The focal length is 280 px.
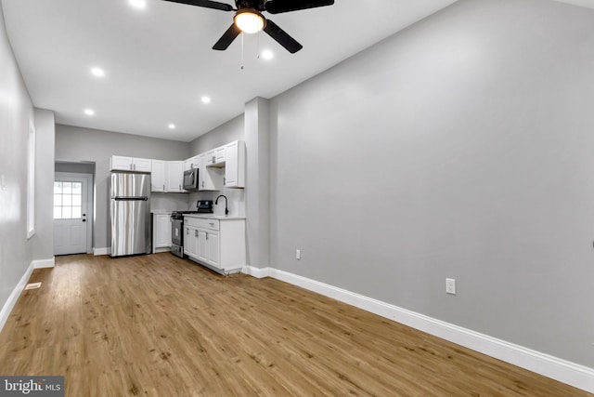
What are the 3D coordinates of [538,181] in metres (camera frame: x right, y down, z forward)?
(1.68, -0.12, 1.95)

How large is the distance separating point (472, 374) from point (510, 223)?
1.08 metres

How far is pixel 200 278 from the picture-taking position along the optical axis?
429 cm

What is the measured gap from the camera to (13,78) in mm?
3135

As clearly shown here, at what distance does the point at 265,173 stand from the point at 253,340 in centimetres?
267

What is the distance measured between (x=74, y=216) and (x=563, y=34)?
8629mm

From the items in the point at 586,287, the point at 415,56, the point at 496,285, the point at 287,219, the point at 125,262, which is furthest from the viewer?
the point at 125,262

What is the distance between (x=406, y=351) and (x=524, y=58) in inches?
91.7

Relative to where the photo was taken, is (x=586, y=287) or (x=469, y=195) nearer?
(x=586, y=287)

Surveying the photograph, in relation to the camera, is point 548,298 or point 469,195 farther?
point 469,195

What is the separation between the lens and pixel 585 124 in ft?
5.84

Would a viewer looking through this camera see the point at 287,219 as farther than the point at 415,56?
Yes

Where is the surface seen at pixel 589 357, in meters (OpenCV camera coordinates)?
(1.82, 0.99, 1.74)

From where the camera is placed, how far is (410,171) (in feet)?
8.80

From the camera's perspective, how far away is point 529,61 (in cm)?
199

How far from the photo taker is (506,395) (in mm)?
1669

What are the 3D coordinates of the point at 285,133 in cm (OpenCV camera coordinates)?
(-17, -98, 421)

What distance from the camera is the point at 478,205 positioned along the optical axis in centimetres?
223

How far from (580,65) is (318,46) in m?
2.18

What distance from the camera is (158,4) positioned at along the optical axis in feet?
7.95

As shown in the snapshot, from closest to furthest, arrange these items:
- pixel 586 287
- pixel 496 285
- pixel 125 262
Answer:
pixel 586 287 → pixel 496 285 → pixel 125 262

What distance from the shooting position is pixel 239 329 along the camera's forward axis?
255 cm

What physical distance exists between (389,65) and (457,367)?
106 inches
